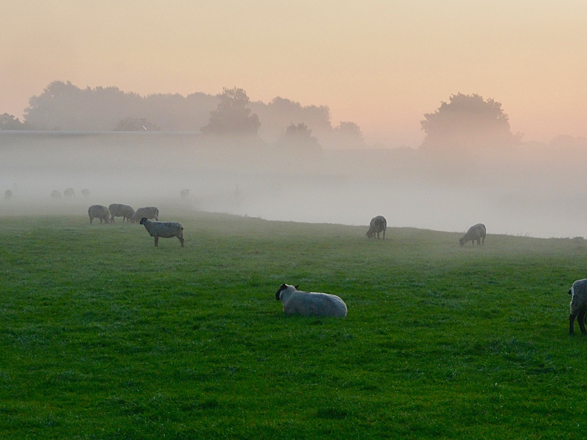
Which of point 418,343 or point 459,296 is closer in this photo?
point 418,343

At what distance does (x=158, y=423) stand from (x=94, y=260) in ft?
65.5

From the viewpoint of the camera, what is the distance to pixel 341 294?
2297 cm

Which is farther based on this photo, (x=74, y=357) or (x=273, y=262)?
(x=273, y=262)

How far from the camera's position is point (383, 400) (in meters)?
12.9

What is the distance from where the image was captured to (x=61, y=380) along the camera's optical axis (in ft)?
48.4

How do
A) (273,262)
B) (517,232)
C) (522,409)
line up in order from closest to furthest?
(522,409) < (273,262) < (517,232)

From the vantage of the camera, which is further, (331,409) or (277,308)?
(277,308)

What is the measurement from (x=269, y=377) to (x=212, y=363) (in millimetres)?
1675

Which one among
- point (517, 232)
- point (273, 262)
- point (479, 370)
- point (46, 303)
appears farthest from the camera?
point (517, 232)

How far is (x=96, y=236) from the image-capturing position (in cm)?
3920

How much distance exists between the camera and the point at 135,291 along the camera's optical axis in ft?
77.2

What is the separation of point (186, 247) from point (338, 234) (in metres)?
11.6

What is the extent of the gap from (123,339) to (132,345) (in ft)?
2.35

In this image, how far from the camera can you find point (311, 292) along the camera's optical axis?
21.2 m

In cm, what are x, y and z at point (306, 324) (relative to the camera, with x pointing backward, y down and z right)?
(-1879, 288, 40)

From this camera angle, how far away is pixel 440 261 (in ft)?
102

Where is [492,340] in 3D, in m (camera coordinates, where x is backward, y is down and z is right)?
(-16.70, 3.03, 5.00)

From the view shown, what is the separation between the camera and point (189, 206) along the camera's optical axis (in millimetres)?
77823

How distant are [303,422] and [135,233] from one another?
3155cm

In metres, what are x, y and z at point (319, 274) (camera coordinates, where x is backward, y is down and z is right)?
(-27.11, 2.16, 1.09)

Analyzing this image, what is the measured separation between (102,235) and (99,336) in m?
22.5

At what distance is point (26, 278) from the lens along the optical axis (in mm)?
26114
